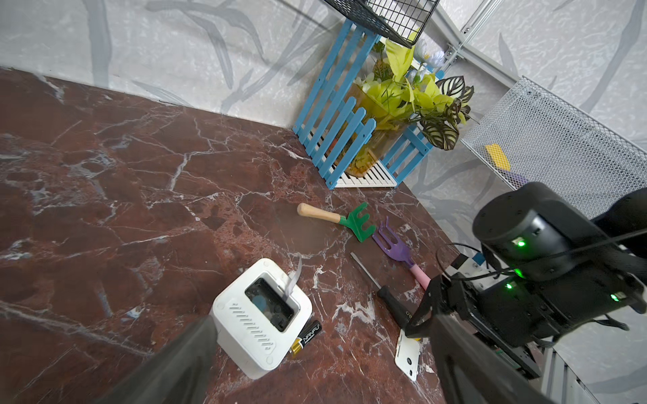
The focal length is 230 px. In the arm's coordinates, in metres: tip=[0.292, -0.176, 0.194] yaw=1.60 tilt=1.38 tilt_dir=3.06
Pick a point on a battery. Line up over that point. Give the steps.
Battery: pixel (306, 337)
Spot straight below the gripper: below the picture
Error right in the picture ≈ 0.075 m
Error up in the picture ≈ 0.070 m
Picture right, in the arm's axes = (cos(yaw), sin(yaw)) = (cos(1.60), sin(1.60)) = (-0.029, 1.000)
Picture up, in the arm's axes = (-sin(yaw), cos(yaw)) = (-1.000, -0.029)
Move = error right × picture right + error up × picture up = 0.075 × (-0.029, 1.000) + 0.070 × (-1.000, -0.029) = (-0.072, 0.073) m
Goal = tip + move = (0.292, -0.176) + (-0.072, 0.073) = (0.220, -0.103) m
Length of the move = √((-0.072)² + 0.073²) = 0.103 m
Lined up to begin with (within 0.02 m)? 0.103 ≥ 0.02, so no
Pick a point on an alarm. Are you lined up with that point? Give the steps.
Alarm: pixel (261, 316)
Spot straight below the gripper: below the picture
Error right in the picture ≈ 0.011 m
Error up in the picture ≈ 0.068 m
Picture right, in the arm's axes = (cos(yaw), sin(yaw)) = (cos(1.60), sin(1.60)) = (-0.029, 1.000)
Picture up, in the arm's axes = (-sin(yaw), cos(yaw)) = (-1.000, -0.029)
Move = error right × picture right + error up × picture up = 0.011 × (-0.029, 1.000) + 0.068 × (-1.000, -0.029) = (-0.068, 0.009) m
Goal = tip + move = (0.292, -0.176) + (-0.068, 0.009) = (0.224, -0.167) m
Length of the move = √((-0.068)² + 0.009²) = 0.069 m
Lined up (within 0.02 m)? 0.069 ≥ 0.02, so no
